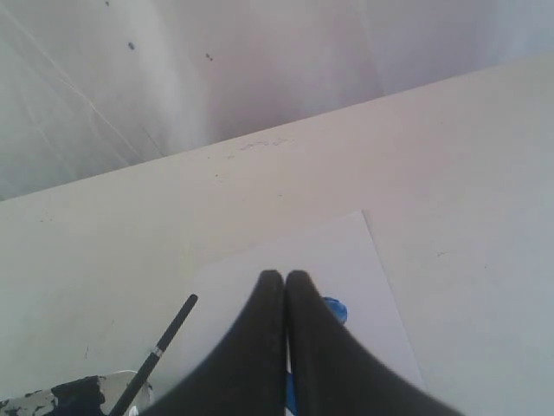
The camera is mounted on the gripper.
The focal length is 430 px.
foreground pick, point (434, 381) vs point (37, 284)	Point (434, 381).
foreground pick, point (362, 250) vs point (220, 394)	Point (220, 394).
foreground pick, point (71, 109) vs point (93, 348)	Point (93, 348).
point-to-point distance point (362, 250)–point (93, 348)	0.31 metres.
point (427, 220) z-depth	0.41 metres.
3D distance between point (37, 284) and point (434, 381)	0.51 metres.
